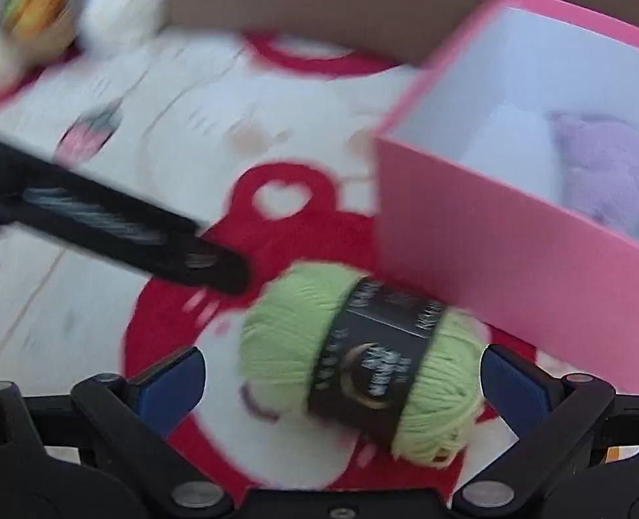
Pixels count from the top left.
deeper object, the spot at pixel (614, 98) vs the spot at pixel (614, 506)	The spot at pixel (614, 98)
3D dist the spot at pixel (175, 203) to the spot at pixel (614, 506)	34.9 cm
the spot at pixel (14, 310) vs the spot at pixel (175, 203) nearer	The spot at pixel (14, 310)
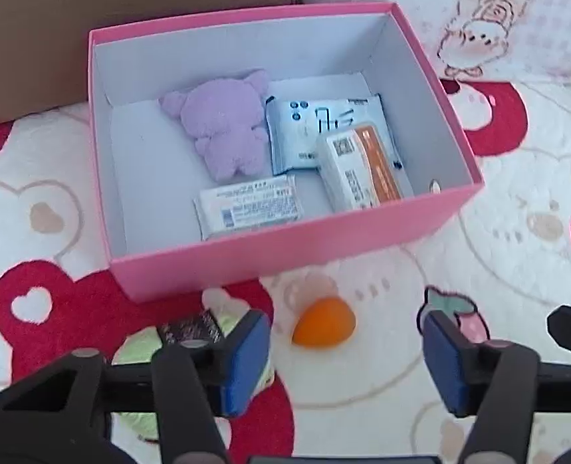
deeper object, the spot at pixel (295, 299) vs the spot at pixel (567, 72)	The spot at pixel (567, 72)
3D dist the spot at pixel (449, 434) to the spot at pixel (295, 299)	17.7 cm
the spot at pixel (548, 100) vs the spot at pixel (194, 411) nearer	The spot at pixel (194, 411)
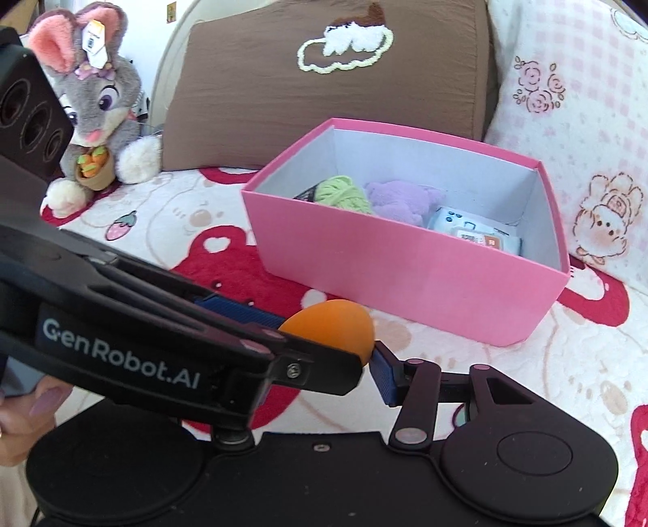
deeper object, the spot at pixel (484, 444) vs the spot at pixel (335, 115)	The spot at pixel (335, 115)
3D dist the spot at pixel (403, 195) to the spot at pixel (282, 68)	27.9 cm
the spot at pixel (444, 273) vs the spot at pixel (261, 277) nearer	The spot at pixel (444, 273)
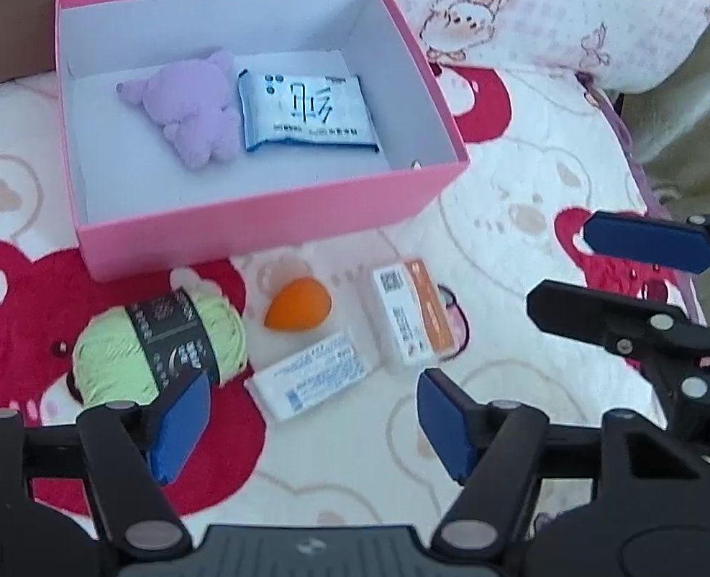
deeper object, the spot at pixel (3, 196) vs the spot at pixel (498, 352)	The spot at pixel (498, 352)
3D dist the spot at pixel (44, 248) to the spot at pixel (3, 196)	6.2 cm
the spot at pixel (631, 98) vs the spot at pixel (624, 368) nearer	The spot at pixel (624, 368)
